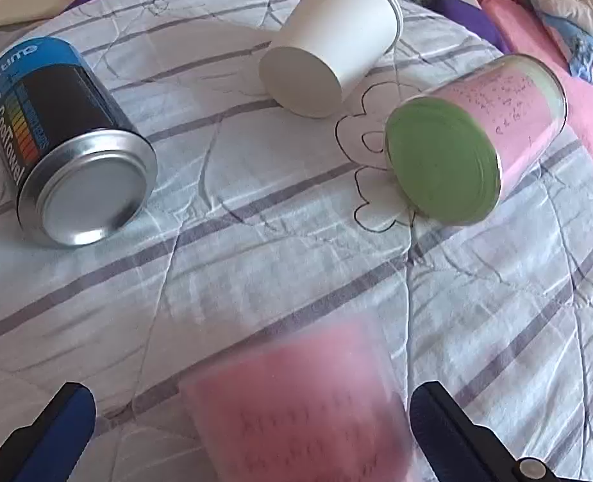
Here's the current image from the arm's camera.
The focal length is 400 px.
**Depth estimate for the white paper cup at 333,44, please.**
20.0 centimeters.

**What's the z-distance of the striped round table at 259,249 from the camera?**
17.7 centimeters.

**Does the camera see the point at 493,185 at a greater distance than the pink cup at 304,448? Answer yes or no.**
Yes.

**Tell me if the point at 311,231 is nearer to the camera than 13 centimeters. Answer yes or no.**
No.

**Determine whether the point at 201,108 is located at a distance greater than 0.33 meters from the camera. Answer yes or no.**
No.

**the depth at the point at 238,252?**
17.6 centimeters.

